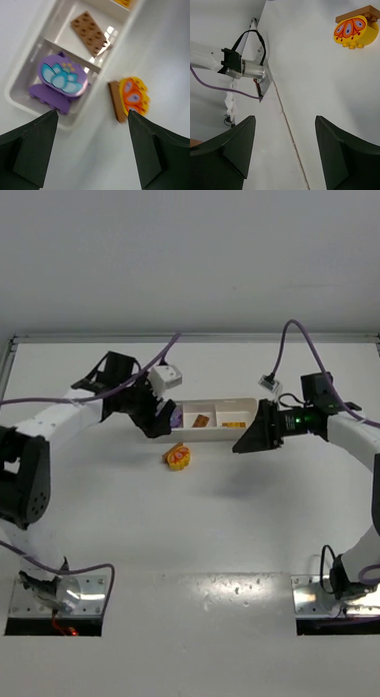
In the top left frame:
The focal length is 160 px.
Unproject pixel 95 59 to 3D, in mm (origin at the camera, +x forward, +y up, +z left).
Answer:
(243, 55, 0)

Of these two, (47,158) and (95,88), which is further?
(95,88)

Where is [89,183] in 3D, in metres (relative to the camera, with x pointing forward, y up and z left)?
(0.258, -0.148, 0.010)

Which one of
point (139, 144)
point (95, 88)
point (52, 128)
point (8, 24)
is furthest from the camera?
point (8, 24)

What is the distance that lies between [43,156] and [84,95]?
0.408 feet

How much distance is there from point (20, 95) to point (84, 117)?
0.330ft

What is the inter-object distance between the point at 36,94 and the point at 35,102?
0.034 feet

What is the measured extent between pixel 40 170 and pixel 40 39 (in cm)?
15.1

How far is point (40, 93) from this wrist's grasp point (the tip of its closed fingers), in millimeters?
96

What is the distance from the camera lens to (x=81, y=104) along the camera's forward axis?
0.230m

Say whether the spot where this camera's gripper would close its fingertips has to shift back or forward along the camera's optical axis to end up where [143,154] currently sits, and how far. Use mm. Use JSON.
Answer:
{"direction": "back", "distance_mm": 47}

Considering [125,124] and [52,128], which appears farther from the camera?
[125,124]

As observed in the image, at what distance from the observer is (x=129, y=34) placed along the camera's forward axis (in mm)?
249

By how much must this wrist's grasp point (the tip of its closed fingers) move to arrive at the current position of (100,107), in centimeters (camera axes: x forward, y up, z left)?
(10.3, -0.2, -1.1)

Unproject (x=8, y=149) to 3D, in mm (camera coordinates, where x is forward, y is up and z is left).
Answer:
(73, -25, 40)

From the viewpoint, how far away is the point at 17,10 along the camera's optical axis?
0.784 ft

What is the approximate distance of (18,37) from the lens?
0.241 m

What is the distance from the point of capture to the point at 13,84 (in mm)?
187

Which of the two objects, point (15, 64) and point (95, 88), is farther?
point (15, 64)

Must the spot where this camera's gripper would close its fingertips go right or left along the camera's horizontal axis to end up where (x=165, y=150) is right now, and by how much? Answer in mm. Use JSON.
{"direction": "right", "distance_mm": 34}

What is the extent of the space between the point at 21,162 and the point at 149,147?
2.82 inches

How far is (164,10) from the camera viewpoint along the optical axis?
0.249m

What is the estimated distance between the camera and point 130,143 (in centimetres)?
25.8

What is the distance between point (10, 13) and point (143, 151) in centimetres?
26.7

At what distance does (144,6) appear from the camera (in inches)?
9.75

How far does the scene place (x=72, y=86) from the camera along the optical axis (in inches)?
7.32

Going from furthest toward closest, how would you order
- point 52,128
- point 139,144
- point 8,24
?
point 8,24, point 52,128, point 139,144
